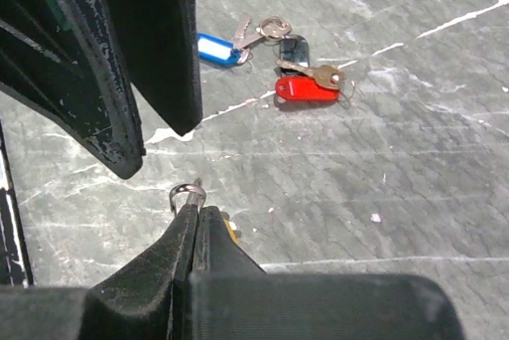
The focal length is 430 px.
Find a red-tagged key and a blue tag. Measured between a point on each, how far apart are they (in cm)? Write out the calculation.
Red-tagged key: pixel (296, 87), depth: about 31.9 cm
Blue tag: pixel (217, 51), depth: about 34.2 cm
Gap across the image: about 6.7 cm
Depth gap = 34.2 - 31.9 = 2.3 cm
Total distance = sqrt(gap across the image^2 + depth gap^2) = sqrt(6.7^2 + 2.3^2) = 7.1 cm
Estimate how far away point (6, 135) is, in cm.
32.9
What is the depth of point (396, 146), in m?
0.302
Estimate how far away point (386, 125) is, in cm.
30.9
